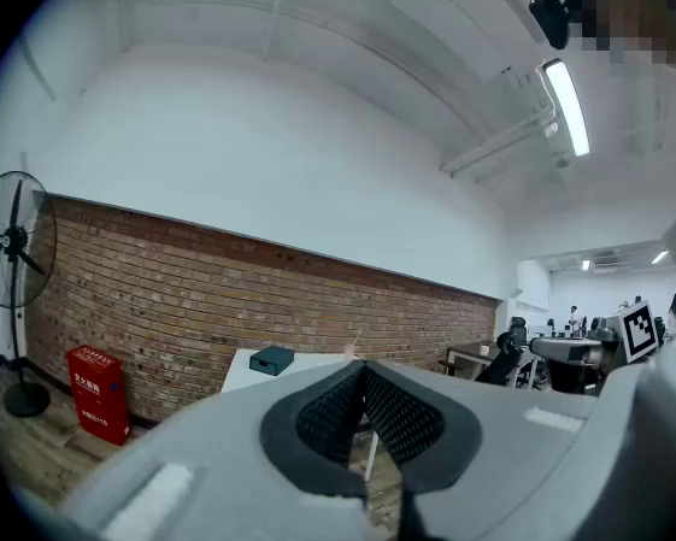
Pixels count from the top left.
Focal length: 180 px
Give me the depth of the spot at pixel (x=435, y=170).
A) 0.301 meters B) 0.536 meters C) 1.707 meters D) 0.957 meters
C
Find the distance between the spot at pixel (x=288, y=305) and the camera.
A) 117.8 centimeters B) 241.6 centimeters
A
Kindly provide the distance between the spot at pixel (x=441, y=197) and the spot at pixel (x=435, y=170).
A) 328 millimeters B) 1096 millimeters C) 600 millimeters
A
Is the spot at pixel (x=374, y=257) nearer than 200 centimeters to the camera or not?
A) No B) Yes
B
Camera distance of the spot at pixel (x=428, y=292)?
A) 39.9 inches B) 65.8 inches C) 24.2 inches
B
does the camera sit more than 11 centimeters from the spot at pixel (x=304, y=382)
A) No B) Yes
A
